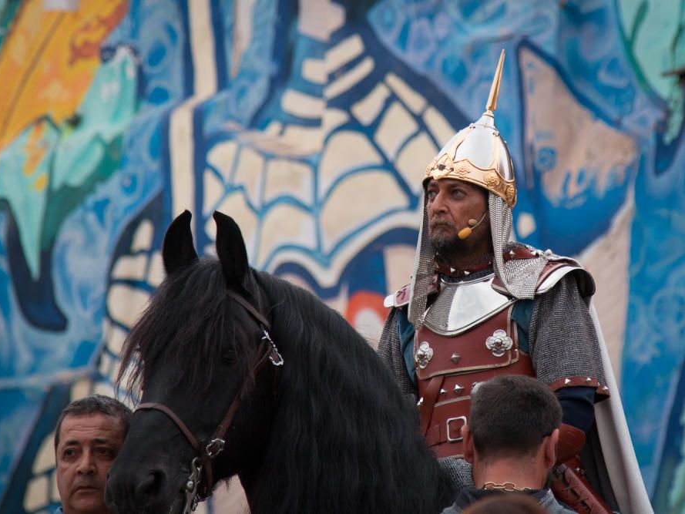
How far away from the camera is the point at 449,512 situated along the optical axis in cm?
601

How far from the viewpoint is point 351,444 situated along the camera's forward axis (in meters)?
6.63

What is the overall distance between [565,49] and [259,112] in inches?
175

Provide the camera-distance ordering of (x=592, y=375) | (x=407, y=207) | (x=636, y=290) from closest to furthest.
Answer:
(x=592, y=375) → (x=636, y=290) → (x=407, y=207)

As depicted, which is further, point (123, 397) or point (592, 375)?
point (123, 397)

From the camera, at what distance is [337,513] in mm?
6516

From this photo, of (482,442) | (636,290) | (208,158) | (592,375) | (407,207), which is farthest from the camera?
(208,158)

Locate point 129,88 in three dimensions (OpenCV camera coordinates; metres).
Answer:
(-1.86, -1.47, 21.23)

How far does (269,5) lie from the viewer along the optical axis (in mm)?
18779

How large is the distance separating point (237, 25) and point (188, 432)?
1355 cm

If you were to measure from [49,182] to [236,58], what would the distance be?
10.3 ft

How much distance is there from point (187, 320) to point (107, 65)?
15.4 metres

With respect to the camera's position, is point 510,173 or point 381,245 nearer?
point 510,173

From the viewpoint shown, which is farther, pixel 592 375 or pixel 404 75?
pixel 404 75

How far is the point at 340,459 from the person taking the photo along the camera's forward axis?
6594 mm

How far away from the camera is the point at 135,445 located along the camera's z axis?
20.3ft

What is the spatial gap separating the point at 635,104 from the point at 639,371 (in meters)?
1.61

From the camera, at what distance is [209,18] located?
20.3 m

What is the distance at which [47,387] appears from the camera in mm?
21394

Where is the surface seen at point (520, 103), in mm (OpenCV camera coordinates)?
(1076, -927, 14763)

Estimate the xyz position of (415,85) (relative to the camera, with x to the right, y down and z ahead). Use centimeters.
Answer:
(49, -114, 1619)

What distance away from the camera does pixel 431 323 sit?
826 centimetres

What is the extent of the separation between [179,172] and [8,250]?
3454 mm
